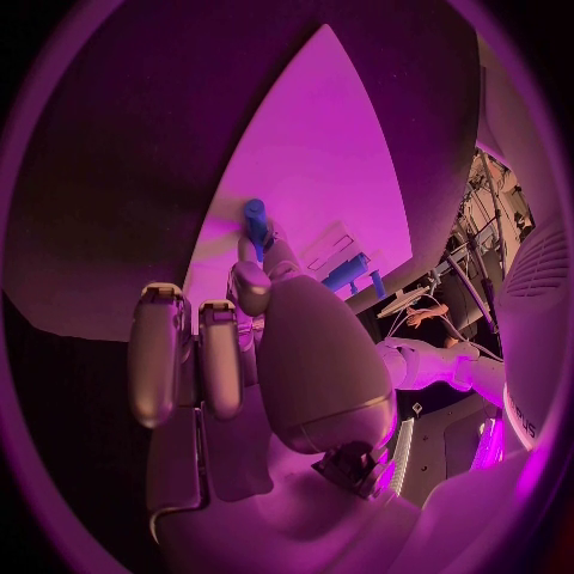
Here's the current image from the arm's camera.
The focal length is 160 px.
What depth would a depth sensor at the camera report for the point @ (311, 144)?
8.2 cm
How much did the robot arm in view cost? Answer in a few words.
I can't tell from a photo.
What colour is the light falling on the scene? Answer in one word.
Purple
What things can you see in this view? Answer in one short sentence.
I can see robot hand parts, a robot arm, a pale tabletop lit in purple, some blue objects, and cables and stands in the background.
